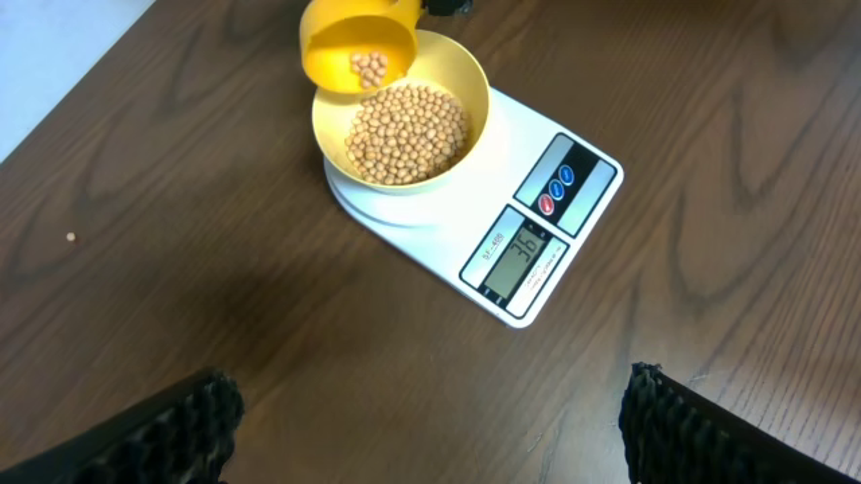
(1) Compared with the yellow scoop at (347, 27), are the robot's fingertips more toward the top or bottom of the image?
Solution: Bottom
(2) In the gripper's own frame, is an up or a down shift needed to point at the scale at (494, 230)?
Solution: Down
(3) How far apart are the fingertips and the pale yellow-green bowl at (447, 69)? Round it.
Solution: Approx. 0.27 m
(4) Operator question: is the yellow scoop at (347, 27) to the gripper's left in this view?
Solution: Yes
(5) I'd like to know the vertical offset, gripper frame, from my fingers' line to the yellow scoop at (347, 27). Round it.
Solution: Up 0.07 m
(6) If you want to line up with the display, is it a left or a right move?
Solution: Right
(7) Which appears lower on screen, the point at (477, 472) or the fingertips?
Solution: The point at (477, 472)
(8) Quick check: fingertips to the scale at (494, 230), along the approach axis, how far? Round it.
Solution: Approx. 0.22 m
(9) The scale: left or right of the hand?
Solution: Right
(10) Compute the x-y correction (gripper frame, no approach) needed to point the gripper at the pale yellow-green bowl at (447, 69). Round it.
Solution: Right 0.01 m and up 0.05 m
